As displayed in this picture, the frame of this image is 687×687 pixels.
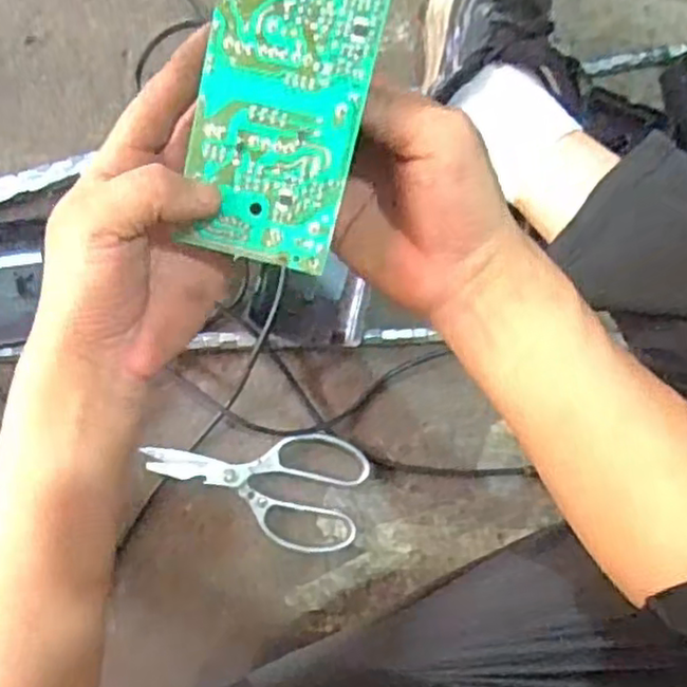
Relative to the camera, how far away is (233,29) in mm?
318

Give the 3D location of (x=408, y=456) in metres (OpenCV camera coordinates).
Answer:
(0.060, 0.107, 0.677)

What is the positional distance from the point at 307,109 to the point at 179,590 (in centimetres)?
44.7

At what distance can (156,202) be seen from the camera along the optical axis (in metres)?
0.299

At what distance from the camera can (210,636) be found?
23.90 inches

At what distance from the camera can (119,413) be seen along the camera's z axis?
1.085 feet

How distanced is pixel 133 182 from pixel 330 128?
0.279ft

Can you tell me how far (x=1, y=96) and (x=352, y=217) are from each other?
1.375 feet

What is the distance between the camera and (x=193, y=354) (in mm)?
637

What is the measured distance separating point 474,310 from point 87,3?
497mm

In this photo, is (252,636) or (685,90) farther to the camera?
(685,90)

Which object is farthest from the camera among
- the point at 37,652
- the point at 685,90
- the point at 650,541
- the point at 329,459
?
the point at 685,90

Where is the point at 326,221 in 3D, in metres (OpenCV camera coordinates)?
(-0.008, -0.051, 0.322)

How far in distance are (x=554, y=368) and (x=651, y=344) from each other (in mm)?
173

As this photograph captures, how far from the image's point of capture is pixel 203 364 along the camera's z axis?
643 mm

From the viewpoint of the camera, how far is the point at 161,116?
1.083 ft

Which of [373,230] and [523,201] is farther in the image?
[523,201]

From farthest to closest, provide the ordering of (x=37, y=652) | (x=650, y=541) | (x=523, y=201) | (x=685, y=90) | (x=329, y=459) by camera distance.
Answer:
(x=685, y=90)
(x=329, y=459)
(x=523, y=201)
(x=650, y=541)
(x=37, y=652)

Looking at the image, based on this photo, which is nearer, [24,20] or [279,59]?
[279,59]

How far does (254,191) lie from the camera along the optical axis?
1.065 ft

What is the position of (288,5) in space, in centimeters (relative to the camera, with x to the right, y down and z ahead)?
(-2.4, -13.6, 31.6)

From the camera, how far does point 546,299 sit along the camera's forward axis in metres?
0.353

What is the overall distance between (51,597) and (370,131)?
0.251 metres
